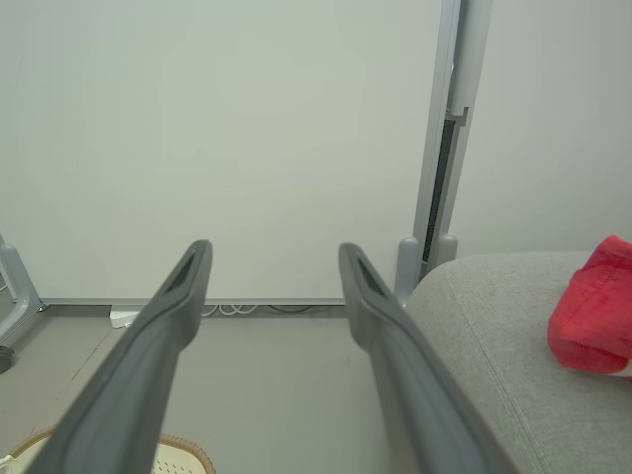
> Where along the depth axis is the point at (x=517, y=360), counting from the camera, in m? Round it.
The camera is 0.29 m from the point at (x=517, y=360).
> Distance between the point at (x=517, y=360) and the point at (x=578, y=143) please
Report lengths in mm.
That's roughly 541 mm.
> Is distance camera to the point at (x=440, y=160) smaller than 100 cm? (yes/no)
Yes.
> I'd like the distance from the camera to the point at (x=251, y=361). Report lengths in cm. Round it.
The depth is 71 cm.
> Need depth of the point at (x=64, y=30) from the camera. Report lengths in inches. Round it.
20 in or so.
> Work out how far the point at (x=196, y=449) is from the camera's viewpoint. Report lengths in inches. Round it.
15 in or so.
